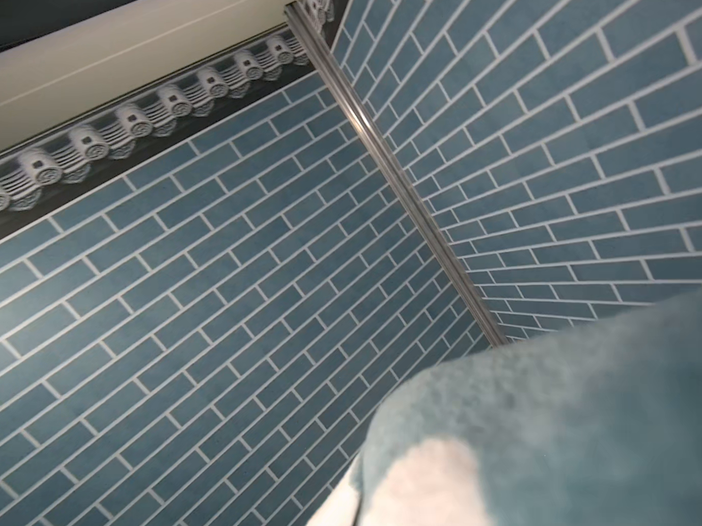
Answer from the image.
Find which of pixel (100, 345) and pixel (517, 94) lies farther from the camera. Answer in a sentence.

The farther one is pixel (100, 345).

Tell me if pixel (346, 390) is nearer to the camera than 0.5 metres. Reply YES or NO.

NO

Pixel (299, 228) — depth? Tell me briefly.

0.760 metres, roughly.

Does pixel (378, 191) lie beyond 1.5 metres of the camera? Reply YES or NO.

NO

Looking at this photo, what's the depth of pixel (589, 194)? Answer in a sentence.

I'd estimate 0.460 metres.

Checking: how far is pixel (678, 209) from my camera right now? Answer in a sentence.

Its depth is about 0.375 metres.

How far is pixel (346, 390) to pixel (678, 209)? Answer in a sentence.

That's roughly 0.659 metres.

